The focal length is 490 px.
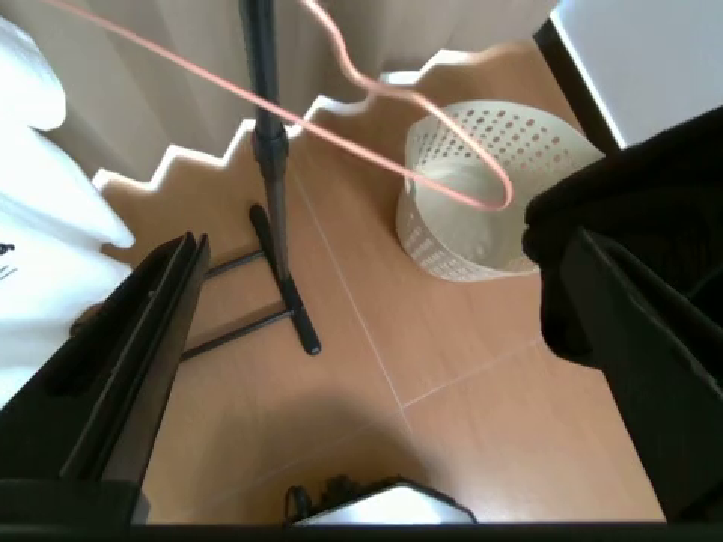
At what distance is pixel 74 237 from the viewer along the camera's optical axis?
0.705 meters

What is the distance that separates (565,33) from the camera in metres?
1.404

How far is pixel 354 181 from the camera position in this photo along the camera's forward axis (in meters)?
1.347

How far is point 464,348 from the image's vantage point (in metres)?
1.302

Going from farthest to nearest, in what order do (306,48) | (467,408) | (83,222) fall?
(467,408) > (306,48) > (83,222)

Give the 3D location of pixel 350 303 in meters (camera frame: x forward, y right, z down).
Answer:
(1.278, -0.031, 0.083)

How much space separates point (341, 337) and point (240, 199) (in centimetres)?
44.6

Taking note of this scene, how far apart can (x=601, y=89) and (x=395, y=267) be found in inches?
29.72

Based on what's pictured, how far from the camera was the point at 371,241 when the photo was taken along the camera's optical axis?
1.320 meters

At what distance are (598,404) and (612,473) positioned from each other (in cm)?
17.6

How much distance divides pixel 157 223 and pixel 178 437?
0.529m

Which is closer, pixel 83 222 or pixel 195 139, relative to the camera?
pixel 83 222

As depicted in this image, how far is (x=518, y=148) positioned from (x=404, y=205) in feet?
1.160

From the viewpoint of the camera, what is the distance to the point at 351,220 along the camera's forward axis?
1323 mm

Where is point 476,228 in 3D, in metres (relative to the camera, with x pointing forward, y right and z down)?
(1.342, 0.310, -0.117)

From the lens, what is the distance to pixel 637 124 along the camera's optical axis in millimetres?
1301

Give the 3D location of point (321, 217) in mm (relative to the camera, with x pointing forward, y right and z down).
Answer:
(1311, -107, -143)

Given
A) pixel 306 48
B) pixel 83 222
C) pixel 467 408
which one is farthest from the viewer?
pixel 467 408

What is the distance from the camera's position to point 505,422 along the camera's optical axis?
1273 millimetres

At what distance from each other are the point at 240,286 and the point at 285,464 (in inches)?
17.62

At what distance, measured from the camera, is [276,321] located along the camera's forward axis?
1234mm

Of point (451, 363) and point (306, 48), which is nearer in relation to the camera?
point (306, 48)

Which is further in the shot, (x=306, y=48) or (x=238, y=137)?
(x=238, y=137)
